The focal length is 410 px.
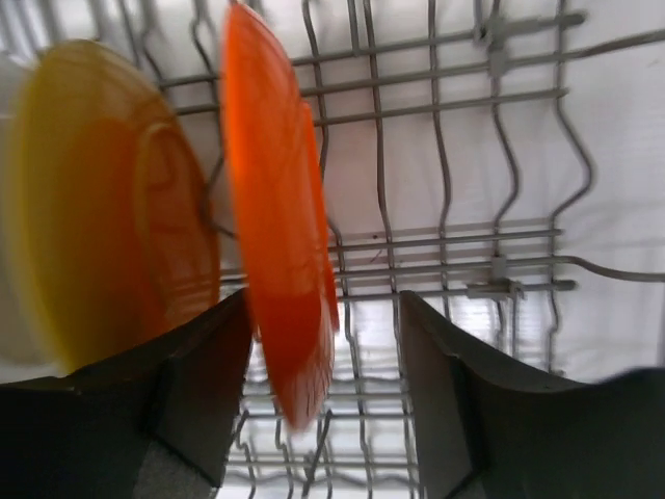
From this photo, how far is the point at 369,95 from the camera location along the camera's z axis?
208 millimetres

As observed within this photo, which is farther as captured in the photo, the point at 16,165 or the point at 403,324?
the point at 403,324

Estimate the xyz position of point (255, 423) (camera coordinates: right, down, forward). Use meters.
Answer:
(-0.060, 0.123, 0.282)

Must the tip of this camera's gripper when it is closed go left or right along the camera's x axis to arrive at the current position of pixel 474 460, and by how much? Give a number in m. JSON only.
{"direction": "right", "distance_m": 0.027}

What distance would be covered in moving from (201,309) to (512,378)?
0.451ft

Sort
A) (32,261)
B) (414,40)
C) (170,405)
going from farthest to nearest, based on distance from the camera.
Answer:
1. (414,40)
2. (32,261)
3. (170,405)

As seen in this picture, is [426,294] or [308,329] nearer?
[308,329]

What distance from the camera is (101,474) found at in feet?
0.200

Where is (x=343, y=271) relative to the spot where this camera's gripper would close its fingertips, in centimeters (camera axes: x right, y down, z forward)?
(0.7, -0.4, 8.9)

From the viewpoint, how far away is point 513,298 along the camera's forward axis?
0.228 meters

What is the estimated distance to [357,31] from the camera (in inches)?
7.83

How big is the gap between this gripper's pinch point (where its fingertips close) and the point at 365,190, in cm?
9.1

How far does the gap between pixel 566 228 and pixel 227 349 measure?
0.188m

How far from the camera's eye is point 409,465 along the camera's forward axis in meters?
0.274

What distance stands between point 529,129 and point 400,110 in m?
0.065

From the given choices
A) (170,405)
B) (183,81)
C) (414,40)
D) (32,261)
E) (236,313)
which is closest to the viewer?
(170,405)

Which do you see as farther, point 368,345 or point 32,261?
point 368,345

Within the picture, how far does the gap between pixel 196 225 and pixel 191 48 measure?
0.098m

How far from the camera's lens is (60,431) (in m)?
0.052

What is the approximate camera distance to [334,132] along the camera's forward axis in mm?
216

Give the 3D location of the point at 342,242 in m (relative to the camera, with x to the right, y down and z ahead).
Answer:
(0.000, -0.002, 0.234)

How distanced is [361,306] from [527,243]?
0.327 feet

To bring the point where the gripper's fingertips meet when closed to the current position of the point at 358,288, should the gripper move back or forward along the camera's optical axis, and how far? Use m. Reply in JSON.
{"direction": "forward", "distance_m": 0.092}

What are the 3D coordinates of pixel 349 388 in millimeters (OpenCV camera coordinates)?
(5, 91, 262)

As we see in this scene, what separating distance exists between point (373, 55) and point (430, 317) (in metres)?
0.145

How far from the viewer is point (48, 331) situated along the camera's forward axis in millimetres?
101

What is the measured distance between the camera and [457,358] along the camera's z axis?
0.275ft
